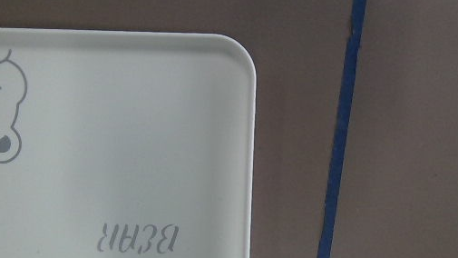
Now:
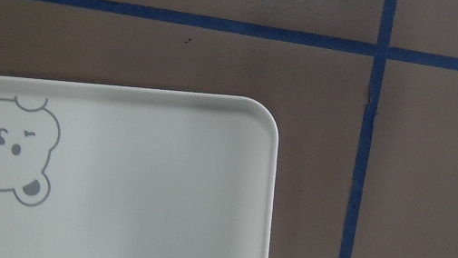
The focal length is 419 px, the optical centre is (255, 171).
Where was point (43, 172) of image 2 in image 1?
[13, 127]
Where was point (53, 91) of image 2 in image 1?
[16, 40]
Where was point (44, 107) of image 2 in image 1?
[8, 59]
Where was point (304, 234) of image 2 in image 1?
[288, 178]
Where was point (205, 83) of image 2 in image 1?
[176, 22]
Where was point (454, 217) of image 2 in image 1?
[444, 152]
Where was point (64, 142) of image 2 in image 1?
[32, 93]
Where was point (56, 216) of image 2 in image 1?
[31, 172]
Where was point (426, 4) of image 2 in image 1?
out of view
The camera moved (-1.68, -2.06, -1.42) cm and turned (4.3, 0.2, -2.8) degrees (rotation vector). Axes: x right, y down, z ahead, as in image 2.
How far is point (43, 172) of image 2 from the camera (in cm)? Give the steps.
Same point in image 1: (13, 127)
Lens distortion: small
Corrected for the turn = (13, 127) rotated by (-4.3, -0.2, 2.8) degrees = (14, 147)
Shift in x = 14 − 43 = -29 px
Pixels from centre = 14 − 255 = -241 px
Depth = (focal length × move right − pixels from centre × move ahead) / shift = (419 × (-1.68) − (-241) × (-1.42)) / (-29) = (-703.92 − 342.22) / (-29) = -1046.14 / (-29) = 36.1 cm
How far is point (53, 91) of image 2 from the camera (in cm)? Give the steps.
Same point in image 1: (16, 40)
Lens distortion: small
Corrected for the turn = (16, 40) rotated by (-4.3, -0.2, 2.8) degrees = (25, 62)
Shift in y = 62 − 91 = -29 px
Pixels from centre = 62 − 171 = -109 px
Depth = (focal length × move down − pixels from centre × move ahead) / shift = (419 × (-2.06) − (-109) × (-1.42)) / (-29) = (-863.14 − 154.78) / (-29) = -1017.92 / (-29) = 35.1 cm
